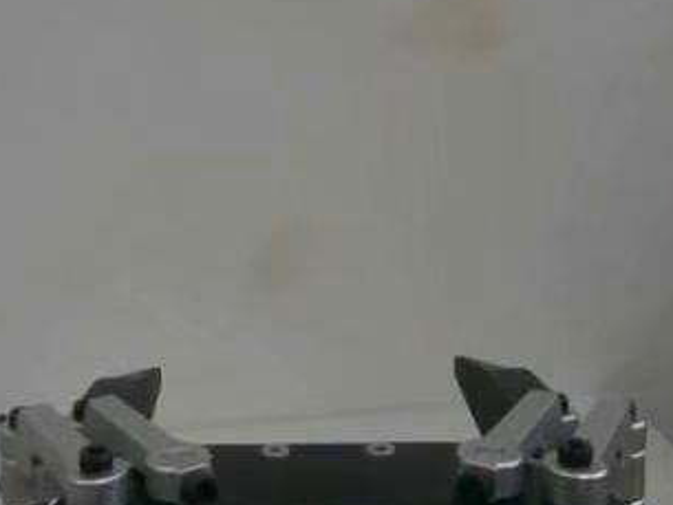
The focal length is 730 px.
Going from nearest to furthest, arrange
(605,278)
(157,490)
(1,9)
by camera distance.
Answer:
(157,490) < (1,9) < (605,278)

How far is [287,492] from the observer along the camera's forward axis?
0.15 m

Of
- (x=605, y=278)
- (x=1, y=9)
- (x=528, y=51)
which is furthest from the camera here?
(x=605, y=278)

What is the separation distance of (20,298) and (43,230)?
0.200ft

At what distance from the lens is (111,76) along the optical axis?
20.86 inches

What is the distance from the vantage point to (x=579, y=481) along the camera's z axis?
14.9 centimetres

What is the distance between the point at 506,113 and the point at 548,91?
0.119 ft

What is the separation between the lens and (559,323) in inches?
24.86

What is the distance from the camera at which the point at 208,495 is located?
14.8 cm

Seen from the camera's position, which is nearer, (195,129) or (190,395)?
(195,129)

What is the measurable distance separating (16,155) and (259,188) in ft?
0.62

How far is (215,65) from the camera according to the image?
0.54m

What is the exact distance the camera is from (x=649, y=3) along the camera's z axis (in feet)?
1.85

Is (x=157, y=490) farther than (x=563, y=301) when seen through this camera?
No

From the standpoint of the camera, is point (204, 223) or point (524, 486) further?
point (204, 223)

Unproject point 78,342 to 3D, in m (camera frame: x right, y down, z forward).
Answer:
(-0.213, 0.074, 0.587)

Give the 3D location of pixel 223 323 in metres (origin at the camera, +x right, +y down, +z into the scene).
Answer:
(-0.093, 0.057, 0.597)

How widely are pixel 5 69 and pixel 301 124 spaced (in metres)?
0.23

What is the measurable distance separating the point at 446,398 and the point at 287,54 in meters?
0.32

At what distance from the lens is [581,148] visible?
591 millimetres

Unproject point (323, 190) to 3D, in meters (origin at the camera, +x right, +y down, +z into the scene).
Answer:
(-0.012, -0.049, 0.575)

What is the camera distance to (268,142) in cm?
55.9

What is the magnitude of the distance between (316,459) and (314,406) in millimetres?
472
